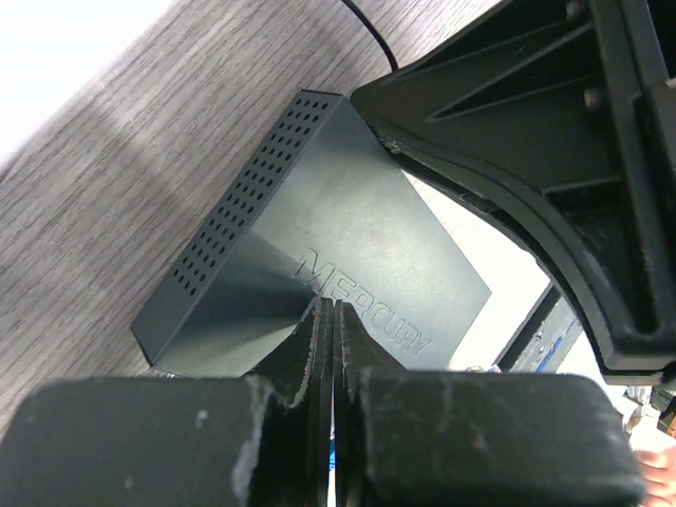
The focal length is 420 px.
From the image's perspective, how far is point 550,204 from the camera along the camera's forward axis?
0.089 m

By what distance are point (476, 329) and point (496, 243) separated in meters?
0.067

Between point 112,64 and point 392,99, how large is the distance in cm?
8.2

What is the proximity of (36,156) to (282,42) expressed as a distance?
79 millimetres

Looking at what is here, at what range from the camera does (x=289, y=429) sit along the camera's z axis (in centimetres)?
4.7

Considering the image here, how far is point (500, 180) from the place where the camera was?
9.7 cm

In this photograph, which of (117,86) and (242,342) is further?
(242,342)

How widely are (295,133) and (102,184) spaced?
58mm

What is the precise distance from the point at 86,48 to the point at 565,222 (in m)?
0.121

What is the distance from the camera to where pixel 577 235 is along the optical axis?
8.4 centimetres

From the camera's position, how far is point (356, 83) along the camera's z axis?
15.8 centimetres

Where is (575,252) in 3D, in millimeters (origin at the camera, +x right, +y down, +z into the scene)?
(47, -1, 82)

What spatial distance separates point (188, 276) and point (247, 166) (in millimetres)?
41

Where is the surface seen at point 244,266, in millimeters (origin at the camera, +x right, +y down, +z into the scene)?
(-29, 3, 126)

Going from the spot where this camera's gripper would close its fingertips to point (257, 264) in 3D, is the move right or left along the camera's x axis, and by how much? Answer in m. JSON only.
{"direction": "left", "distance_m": 0.022}

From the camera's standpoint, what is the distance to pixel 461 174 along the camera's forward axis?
11.3 cm

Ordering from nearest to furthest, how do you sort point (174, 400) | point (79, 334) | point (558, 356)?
point (174, 400) < point (79, 334) < point (558, 356)

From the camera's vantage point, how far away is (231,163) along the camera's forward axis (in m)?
0.138

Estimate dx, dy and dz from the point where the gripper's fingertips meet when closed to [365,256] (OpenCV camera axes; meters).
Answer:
(0.014, -0.018, 0.008)

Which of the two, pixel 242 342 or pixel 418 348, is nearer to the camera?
pixel 242 342

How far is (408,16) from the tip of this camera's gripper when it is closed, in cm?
11.8

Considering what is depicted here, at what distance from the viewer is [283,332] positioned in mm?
145

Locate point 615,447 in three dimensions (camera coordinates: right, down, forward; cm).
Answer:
(2.1, 1.5, 3.1)

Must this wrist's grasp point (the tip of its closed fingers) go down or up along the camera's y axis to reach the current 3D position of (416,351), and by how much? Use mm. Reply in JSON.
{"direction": "down", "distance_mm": 29}

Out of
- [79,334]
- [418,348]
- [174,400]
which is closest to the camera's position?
[174,400]

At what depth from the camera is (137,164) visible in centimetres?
12.0
